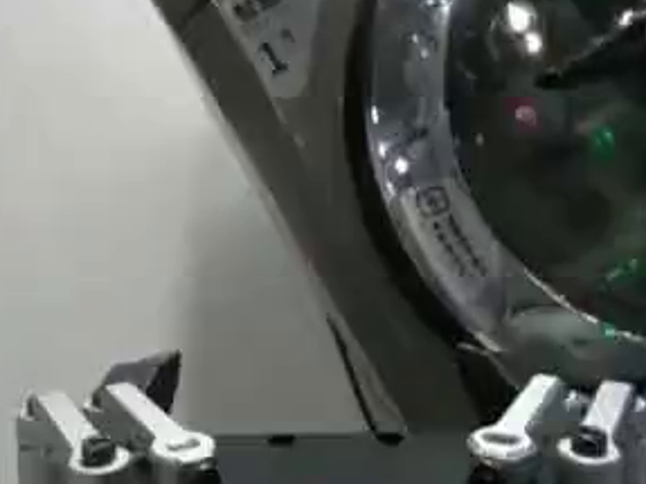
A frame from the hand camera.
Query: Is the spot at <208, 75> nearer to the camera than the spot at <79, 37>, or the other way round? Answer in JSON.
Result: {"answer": "spot at <208, 75>"}
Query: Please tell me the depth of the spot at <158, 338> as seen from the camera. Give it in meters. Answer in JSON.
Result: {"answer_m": 1.41}
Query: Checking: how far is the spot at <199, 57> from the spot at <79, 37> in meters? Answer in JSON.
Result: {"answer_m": 0.86}
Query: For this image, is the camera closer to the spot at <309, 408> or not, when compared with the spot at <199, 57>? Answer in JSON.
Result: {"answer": false}
